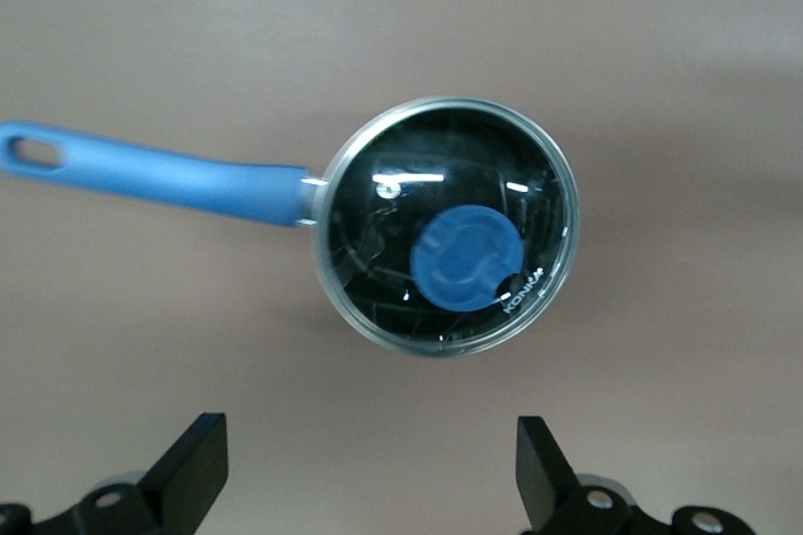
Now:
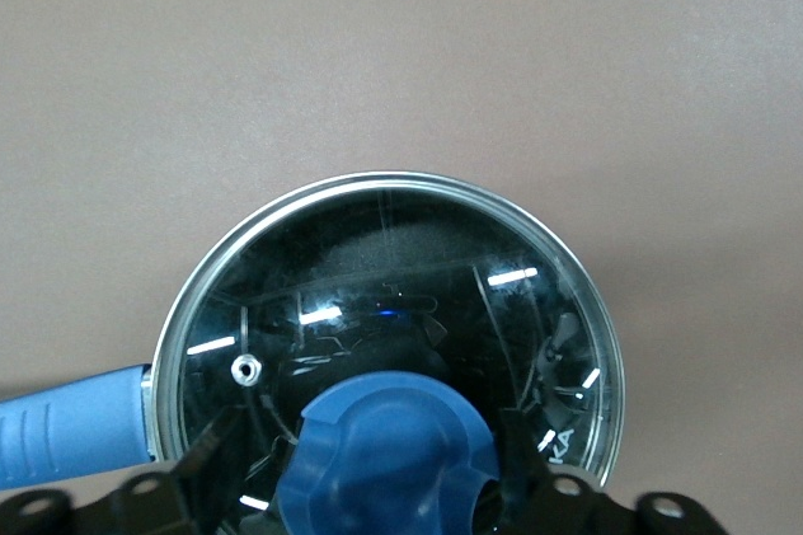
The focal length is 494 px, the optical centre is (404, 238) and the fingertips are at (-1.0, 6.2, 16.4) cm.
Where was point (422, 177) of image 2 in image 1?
[499, 106]
